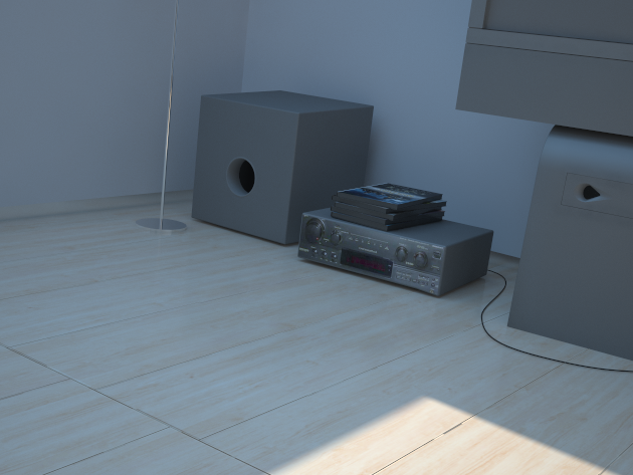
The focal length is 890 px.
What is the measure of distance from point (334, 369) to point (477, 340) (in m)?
0.44

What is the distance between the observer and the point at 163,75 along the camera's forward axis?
3027mm

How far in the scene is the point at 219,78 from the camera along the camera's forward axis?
3.25 m

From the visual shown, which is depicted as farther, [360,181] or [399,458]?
[360,181]

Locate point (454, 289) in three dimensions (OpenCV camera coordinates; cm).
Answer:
(38, 14, 246)

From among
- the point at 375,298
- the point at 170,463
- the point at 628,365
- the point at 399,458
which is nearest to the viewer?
the point at 170,463

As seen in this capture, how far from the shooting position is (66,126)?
9.03 ft

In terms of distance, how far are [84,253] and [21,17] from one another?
721 millimetres

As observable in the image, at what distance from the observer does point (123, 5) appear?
2827 mm

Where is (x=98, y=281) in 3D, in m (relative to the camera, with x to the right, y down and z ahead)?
(-0.53, 0.11, 2.15)

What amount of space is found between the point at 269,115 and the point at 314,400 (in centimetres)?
129

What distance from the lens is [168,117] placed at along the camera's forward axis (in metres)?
2.72

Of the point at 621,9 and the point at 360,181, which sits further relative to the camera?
the point at 360,181

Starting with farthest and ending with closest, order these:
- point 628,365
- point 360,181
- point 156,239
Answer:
point 360,181 → point 156,239 → point 628,365

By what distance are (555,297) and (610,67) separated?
54 cm

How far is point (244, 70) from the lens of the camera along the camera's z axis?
11.0 feet

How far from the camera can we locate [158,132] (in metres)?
3.06

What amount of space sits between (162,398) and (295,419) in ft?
0.77

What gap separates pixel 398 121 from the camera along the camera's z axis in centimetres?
297

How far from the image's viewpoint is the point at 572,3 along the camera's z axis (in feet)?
6.75

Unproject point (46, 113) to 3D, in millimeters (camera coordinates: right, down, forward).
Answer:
(-809, -370, 2684)

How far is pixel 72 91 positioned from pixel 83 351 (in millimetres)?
1280

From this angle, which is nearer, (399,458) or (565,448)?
(399,458)
